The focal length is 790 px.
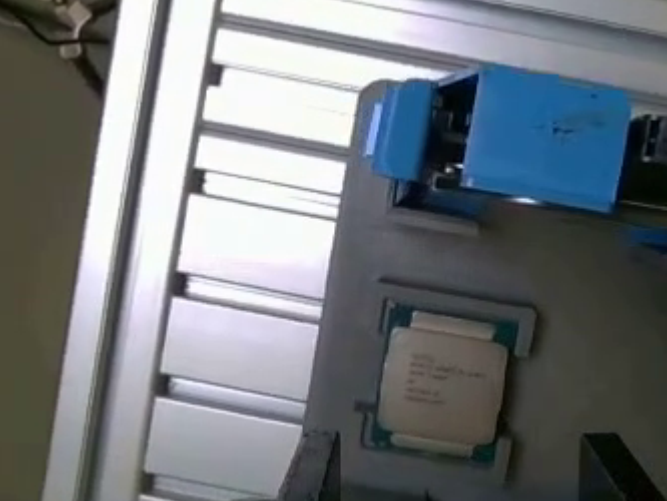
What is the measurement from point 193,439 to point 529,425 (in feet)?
0.41

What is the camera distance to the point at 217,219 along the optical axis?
0.29 meters

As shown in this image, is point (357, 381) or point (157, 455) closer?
point (357, 381)

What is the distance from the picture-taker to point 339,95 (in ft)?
0.93

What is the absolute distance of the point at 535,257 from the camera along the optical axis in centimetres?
27.3

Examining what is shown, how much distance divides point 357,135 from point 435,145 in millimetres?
152

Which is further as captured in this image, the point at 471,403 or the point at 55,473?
the point at 55,473

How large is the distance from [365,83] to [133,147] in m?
0.09

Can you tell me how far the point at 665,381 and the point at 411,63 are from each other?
0.14m

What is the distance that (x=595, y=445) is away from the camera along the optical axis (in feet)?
0.44

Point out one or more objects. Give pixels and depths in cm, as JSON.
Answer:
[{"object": "grey tray", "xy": [559, 281], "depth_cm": 27.3}, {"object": "cpu", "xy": [441, 383], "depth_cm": 26.7}]

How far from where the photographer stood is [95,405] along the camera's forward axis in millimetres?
302

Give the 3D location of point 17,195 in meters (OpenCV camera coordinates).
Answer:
(-0.432, -0.076, 1.115)

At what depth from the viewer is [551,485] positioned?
281 mm

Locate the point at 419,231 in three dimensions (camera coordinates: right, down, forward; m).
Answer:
(0.031, -0.007, 0.276)

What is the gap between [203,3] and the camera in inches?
11.14

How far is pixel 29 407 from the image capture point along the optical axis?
114.5 cm
